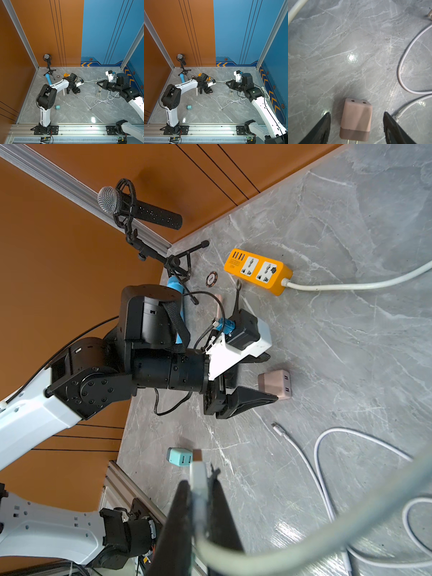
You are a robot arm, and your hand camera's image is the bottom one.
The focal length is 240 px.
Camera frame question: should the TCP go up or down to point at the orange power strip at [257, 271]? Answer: up
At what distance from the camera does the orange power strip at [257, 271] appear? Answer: 46.4 cm
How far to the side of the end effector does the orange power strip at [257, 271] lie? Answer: right: 10.7 cm
